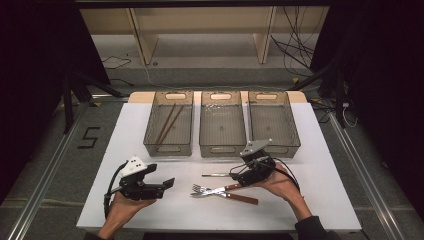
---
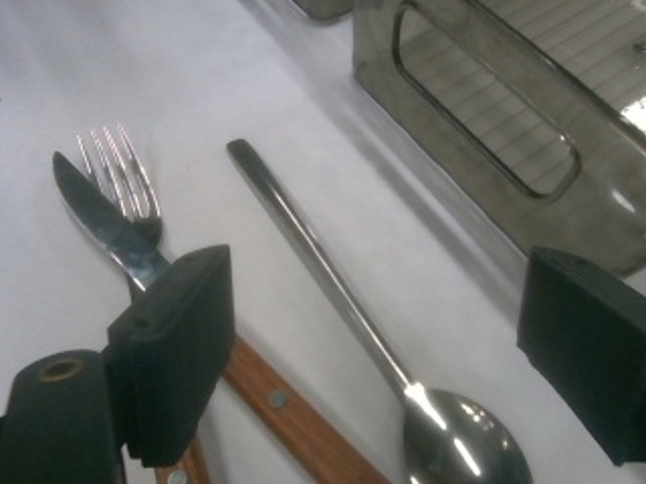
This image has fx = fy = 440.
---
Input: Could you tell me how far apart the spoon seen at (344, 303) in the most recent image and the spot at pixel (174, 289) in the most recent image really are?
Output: approximately 9.9 centimetres
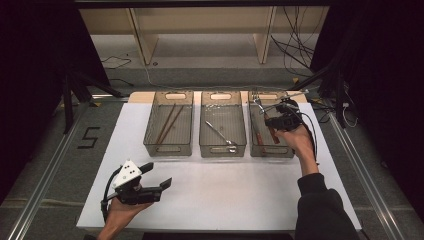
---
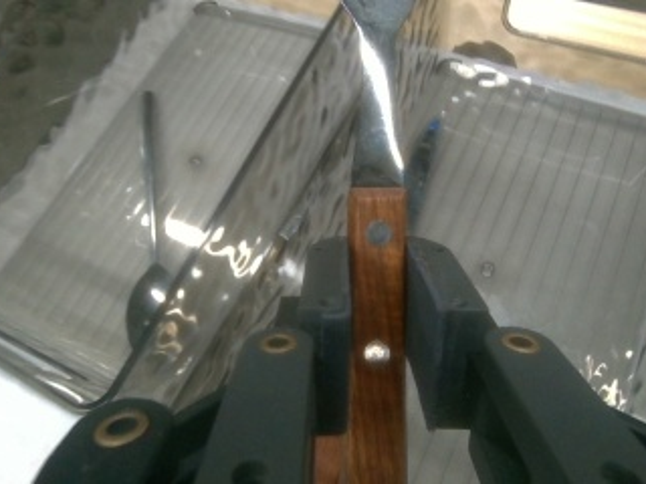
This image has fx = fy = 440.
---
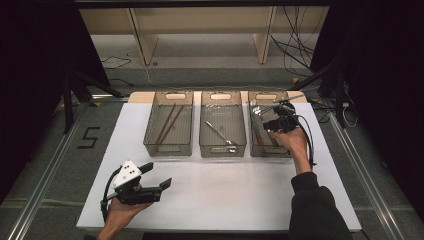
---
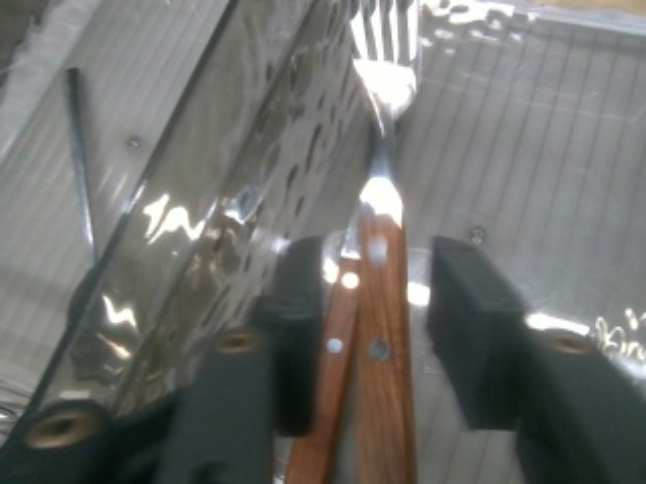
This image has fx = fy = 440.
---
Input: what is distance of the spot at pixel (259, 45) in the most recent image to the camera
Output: approximately 17.7 centimetres
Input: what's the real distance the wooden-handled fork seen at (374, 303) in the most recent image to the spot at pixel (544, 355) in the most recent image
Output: approximately 3.3 centimetres
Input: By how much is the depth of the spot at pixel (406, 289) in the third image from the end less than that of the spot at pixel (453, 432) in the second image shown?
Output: 6.0 centimetres
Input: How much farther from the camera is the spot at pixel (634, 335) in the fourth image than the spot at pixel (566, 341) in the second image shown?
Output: 11.4 centimetres
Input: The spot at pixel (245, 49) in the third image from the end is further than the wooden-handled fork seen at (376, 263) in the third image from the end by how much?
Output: approximately 22.1 centimetres
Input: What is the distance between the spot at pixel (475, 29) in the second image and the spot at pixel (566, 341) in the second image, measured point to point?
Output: approximately 9.5 centimetres
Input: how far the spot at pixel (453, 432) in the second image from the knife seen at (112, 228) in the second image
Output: approximately 14.7 centimetres
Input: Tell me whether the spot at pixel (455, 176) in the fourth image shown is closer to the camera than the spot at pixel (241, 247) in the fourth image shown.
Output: no
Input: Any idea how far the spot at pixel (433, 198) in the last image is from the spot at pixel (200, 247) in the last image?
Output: approximately 11.3 centimetres
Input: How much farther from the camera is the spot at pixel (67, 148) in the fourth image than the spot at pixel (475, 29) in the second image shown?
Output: 14.6 centimetres
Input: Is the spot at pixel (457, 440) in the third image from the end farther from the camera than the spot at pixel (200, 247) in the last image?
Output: yes
